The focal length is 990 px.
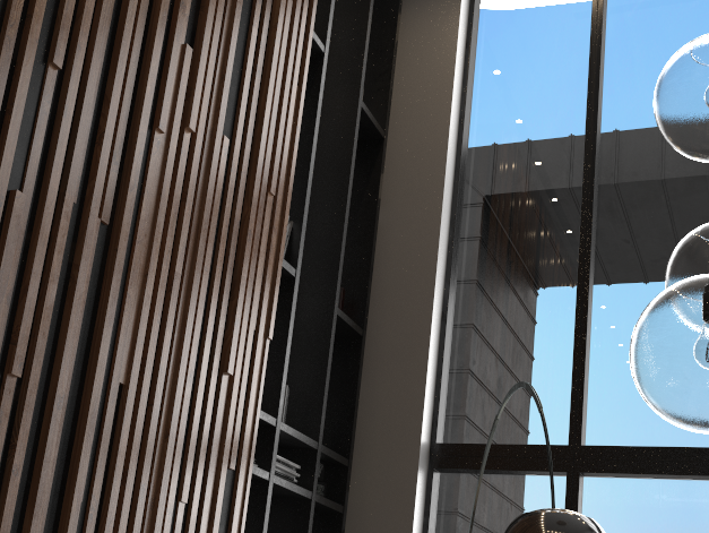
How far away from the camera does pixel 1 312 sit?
9.91 ft

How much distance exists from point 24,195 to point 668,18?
4.66 metres

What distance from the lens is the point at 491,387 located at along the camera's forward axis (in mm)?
5953

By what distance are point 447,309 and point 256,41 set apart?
85.9 inches

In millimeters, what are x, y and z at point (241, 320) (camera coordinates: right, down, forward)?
(-500, 242, 4375)

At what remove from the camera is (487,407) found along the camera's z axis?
19.4 ft

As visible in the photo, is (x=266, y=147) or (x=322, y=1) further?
(x=322, y=1)

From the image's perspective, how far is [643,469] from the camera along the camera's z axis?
5.32m

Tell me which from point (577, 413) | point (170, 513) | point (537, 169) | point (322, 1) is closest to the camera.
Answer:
point (170, 513)

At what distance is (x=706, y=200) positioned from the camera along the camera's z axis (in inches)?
233

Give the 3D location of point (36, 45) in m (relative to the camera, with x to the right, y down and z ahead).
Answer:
(-1.02, -0.70, 3.28)

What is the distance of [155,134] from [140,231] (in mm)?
399

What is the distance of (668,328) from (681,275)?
68cm

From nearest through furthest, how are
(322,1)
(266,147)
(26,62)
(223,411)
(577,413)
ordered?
(26,62), (223,411), (266,147), (577,413), (322,1)

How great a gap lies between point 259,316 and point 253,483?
36.4 inches

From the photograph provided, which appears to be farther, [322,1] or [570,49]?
[570,49]

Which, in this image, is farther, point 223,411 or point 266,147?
point 266,147

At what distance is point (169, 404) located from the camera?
383 cm

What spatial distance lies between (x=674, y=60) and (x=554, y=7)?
16.9 feet

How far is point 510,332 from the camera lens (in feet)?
19.8

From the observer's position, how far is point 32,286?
124 inches

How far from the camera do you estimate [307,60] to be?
516cm

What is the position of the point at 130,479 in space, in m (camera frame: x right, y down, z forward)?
(-0.82, 0.78, 3.54)
